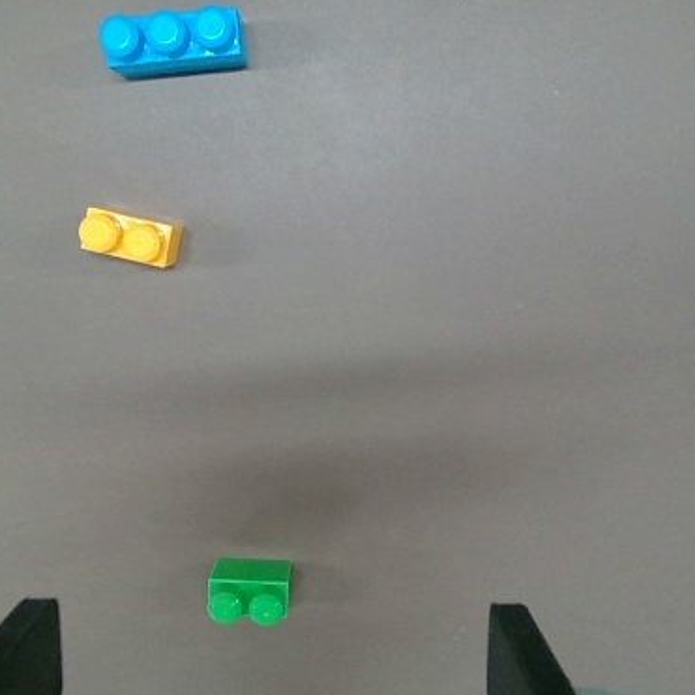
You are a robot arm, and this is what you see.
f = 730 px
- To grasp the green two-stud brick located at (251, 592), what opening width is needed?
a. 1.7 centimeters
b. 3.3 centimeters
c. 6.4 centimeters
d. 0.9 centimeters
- c.
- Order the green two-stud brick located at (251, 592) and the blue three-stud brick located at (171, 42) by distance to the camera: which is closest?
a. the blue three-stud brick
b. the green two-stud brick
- a.
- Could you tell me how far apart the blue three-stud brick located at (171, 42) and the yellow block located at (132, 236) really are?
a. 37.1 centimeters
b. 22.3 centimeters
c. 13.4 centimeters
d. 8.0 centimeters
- c.
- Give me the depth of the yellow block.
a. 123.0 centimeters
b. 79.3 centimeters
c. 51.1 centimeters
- c.
